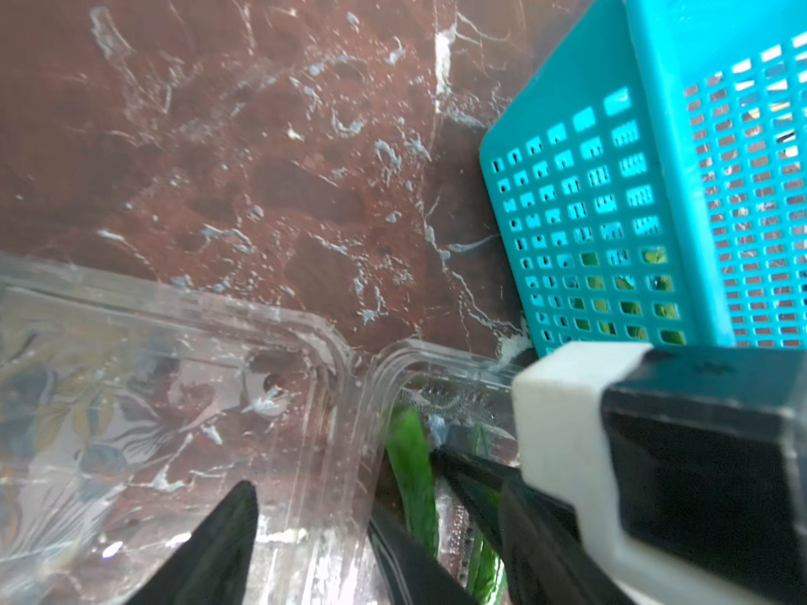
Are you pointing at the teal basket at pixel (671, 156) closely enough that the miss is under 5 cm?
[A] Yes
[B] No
[B]
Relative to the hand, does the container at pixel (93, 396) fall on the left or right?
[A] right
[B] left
[B]
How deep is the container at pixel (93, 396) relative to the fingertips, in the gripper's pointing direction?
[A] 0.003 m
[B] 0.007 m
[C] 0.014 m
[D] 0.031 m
[D]
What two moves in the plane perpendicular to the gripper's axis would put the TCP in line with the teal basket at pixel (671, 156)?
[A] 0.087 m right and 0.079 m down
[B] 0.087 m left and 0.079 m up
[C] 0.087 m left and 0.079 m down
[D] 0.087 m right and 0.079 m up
[D]
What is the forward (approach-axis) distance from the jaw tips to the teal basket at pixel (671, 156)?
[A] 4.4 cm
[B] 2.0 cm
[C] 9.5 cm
[A]
